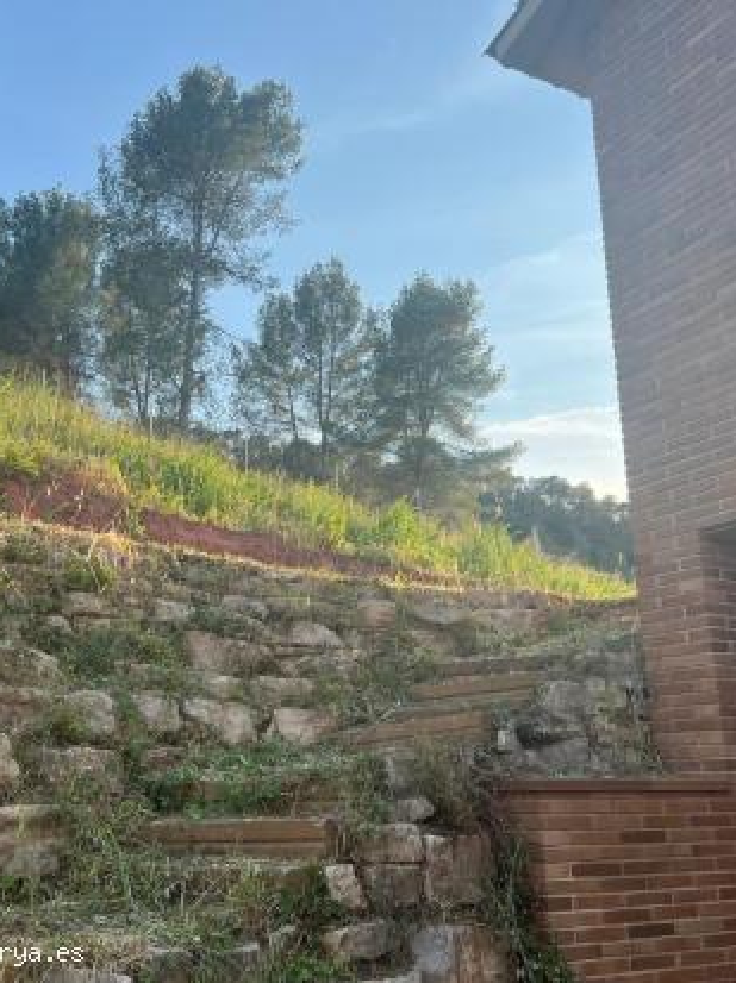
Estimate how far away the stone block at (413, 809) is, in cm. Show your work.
Opposite edges: (392, 809), (435, 809)
Real size ≈ 18.8 cm
Size in the image = 435 - 392 = 43 px
Focal length ≈ 1010 px
Distance = focal length × real size / size in the image = 1010 × 18.8 / 43 = 441.6 cm
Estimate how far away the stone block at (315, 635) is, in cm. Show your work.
Opposite edges: (287, 635), (340, 638)
Real size ≈ 35.4 cm
Size in the image = √((340 - 287)² + (638 - 635)²) = 53 px
Distance = focal length × real size / size in the image = 1010 × 35.4 / 53 = 674.6 cm
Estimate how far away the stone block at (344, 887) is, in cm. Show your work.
Opposite edges: (337, 863), (351, 911)
Real size ≈ 19.4 cm
Size in the image = √((351 - 337)² + (911 - 863)²) = 50 px
Distance = focal length × real size / size in the image = 1010 × 19.4 / 50 = 391.9 cm
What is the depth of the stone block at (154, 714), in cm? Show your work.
Opposite edges: (131, 696), (180, 730)
Real size ≈ 30.9 cm
Size in the image = √((180 - 131)² + (730 - 696)²) = 60 px
Distance = focal length × real size / size in the image = 1010 × 30.9 / 60 = 520.1 cm
